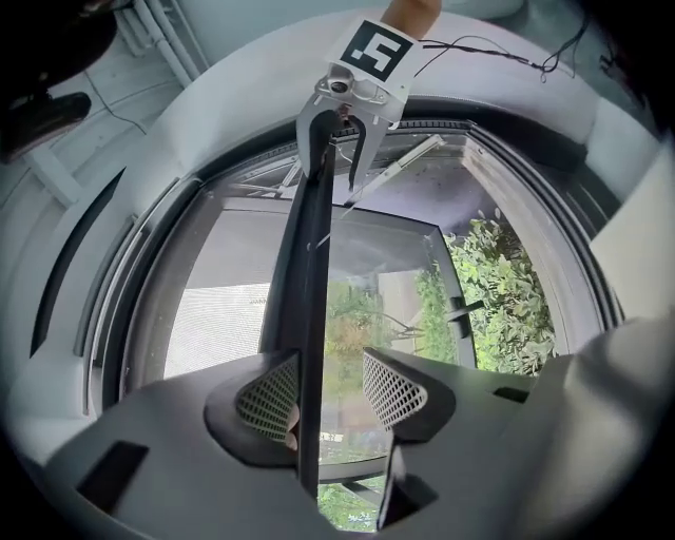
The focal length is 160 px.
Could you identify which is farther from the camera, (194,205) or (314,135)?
(194,205)

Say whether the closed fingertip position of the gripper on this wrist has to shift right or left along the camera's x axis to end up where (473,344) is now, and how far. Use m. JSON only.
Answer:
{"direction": "right", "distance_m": 0.357}

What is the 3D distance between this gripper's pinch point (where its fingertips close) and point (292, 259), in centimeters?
8.2

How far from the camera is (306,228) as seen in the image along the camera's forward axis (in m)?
0.152

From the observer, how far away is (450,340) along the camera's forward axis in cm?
36.9

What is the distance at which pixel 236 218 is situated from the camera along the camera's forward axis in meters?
0.442

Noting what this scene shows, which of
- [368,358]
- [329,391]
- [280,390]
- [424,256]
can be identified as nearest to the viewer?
[280,390]

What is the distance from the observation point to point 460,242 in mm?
557

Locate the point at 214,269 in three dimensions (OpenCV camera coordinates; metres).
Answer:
(-0.309, -0.002, 0.352)

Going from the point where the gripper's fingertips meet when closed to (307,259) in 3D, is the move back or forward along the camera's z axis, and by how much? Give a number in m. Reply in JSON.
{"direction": "forward", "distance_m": 0.027}

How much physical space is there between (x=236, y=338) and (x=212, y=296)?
0.119 meters

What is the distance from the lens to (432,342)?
36.6 cm

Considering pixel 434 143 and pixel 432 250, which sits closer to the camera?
pixel 434 143

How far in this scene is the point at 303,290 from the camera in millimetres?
126

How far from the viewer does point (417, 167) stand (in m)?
0.423

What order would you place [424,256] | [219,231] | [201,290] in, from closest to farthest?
[201,290] < [219,231] < [424,256]

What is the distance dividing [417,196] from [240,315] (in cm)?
66.3

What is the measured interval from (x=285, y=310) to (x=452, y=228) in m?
0.813

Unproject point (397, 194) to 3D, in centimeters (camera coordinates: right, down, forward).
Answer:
(22.0, -27.0, 51.4)

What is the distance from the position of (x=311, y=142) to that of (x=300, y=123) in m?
0.029

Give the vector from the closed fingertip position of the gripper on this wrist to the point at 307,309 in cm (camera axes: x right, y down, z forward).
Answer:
(-2.9, -2.3, 1.1)

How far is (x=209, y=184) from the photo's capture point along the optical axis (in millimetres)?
363

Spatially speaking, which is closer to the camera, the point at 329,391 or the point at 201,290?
the point at 329,391

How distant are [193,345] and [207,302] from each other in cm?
10.4

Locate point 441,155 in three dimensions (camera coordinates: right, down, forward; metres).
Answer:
(0.287, -0.311, 0.328)

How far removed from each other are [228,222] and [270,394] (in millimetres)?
514

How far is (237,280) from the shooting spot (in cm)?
35.2
